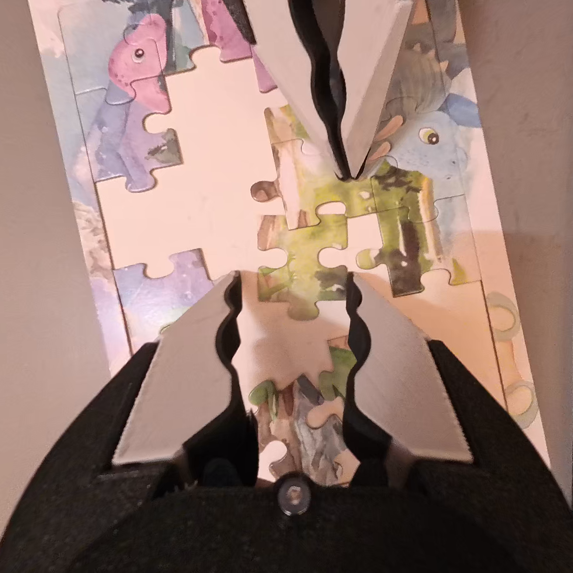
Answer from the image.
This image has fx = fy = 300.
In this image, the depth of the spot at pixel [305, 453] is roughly 153 mm.
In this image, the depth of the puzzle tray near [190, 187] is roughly 162 mm.
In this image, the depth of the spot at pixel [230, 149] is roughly 162 mm.
